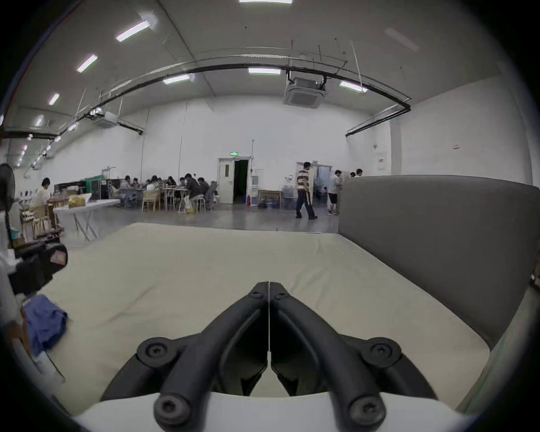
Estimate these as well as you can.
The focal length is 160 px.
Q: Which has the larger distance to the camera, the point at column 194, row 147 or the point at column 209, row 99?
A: point at column 194, row 147
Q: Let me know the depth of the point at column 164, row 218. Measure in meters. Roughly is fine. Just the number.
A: 3.8
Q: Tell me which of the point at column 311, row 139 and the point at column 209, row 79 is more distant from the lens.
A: point at column 311, row 139
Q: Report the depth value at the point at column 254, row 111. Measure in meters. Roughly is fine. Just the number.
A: 6.6
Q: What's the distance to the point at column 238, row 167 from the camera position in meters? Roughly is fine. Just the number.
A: 7.4
